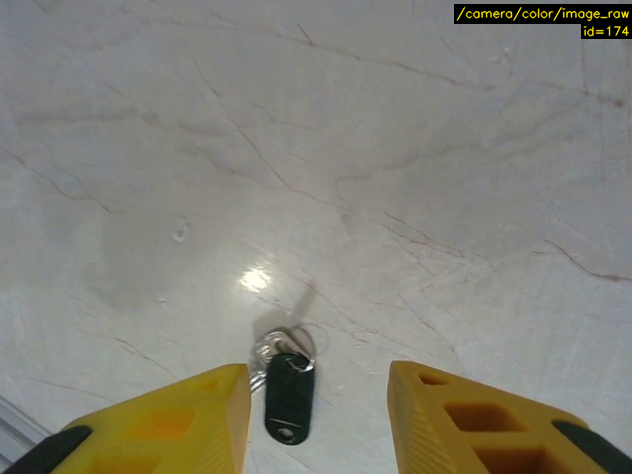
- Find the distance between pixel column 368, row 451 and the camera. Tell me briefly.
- I'd estimate 0.168 metres.
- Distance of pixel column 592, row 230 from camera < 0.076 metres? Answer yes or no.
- No
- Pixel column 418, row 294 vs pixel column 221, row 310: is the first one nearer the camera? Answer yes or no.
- Yes
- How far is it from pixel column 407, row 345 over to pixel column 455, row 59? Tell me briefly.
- Straight line: 0.102 metres.
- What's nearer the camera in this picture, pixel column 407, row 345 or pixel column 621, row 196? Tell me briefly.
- The closer one is pixel column 621, row 196.
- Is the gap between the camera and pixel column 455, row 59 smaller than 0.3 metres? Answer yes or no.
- Yes
